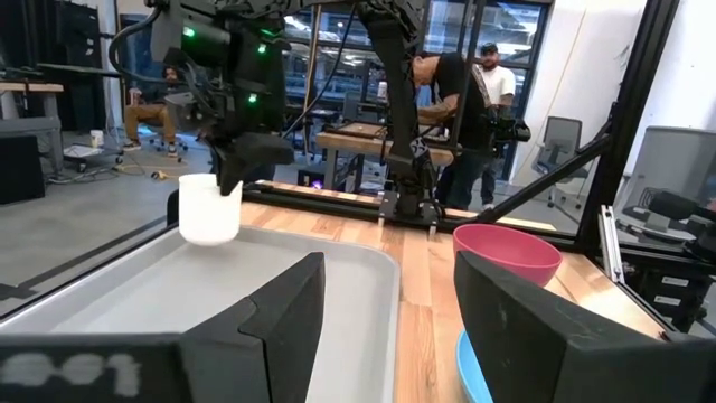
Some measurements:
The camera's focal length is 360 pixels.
If I flick the bowl near <508, 246> sideways toward whichever left-or-right border of the image is farthest, does it go right or left?
=> Left.
Moving the tray near <170, 284> the greatest distance sideways to touch a side border, which border, left or right, would it touch?
=> Right.
